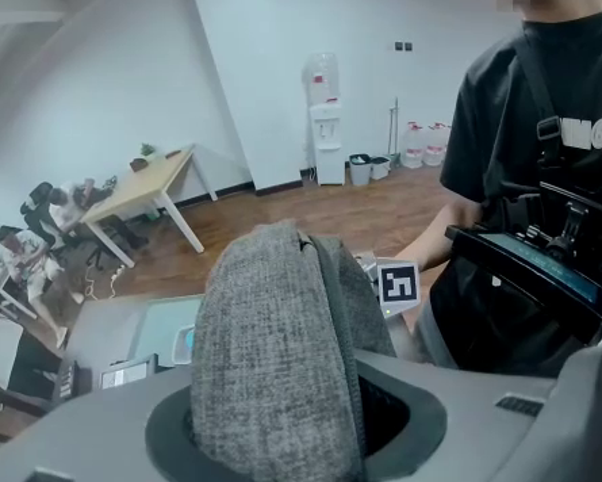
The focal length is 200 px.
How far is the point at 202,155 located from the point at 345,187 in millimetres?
1786

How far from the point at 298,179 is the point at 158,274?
1921 mm

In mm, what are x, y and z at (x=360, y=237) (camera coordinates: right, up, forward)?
(553, 33, 1857)

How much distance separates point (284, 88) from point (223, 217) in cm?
156.8

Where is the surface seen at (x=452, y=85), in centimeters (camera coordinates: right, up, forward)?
(220.1, 225.3, 214.7)

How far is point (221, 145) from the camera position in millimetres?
2175

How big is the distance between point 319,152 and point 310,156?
208 mm

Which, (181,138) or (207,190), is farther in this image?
(207,190)

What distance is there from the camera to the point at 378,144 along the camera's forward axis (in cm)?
257.7

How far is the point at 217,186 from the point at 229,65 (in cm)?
142.8

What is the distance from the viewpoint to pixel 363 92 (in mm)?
2100

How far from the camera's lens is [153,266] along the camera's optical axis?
6.017 feet

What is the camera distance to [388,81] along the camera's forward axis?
6.754ft

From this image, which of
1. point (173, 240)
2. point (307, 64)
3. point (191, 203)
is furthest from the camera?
point (191, 203)

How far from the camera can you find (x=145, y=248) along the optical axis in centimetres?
205.0

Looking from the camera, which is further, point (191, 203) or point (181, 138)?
point (191, 203)

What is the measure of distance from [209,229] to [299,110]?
1.672 metres

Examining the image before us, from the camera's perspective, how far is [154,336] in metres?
0.527

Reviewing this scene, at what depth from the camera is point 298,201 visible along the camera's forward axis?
2.361 m

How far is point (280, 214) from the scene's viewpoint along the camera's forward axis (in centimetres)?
220.6

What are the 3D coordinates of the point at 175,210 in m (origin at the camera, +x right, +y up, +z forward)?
(-1.009, 0.248, 1.476)

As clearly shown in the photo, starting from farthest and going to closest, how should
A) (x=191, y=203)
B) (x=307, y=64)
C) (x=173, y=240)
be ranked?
(x=191, y=203), (x=173, y=240), (x=307, y=64)
